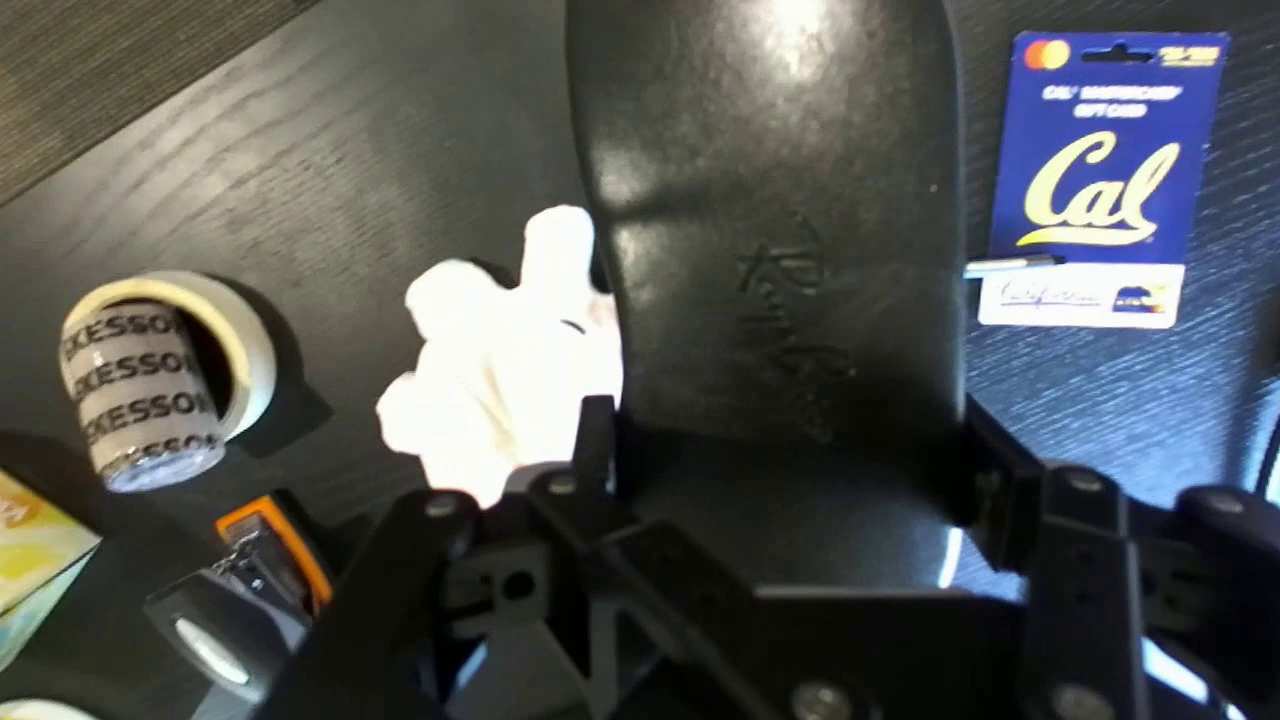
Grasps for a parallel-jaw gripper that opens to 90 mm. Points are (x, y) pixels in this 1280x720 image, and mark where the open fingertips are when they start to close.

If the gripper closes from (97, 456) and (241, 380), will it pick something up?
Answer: Yes

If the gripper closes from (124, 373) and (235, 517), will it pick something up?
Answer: No

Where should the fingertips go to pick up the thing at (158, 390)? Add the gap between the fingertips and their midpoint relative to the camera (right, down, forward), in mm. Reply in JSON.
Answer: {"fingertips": [[117, 496], [265, 422]], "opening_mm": 88, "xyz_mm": [-217, 47, 351]}

